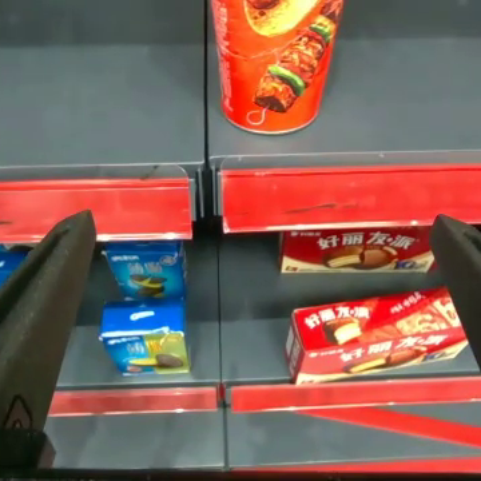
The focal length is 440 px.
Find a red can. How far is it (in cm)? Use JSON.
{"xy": [270, 59], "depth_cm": 25.0}
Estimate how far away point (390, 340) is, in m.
0.522
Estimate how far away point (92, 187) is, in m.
0.270
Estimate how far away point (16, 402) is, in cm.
7.9
